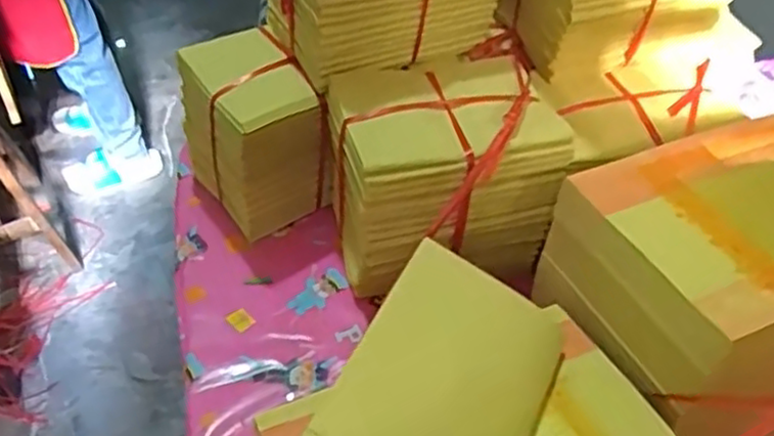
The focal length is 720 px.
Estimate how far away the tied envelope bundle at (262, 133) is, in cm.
66.2
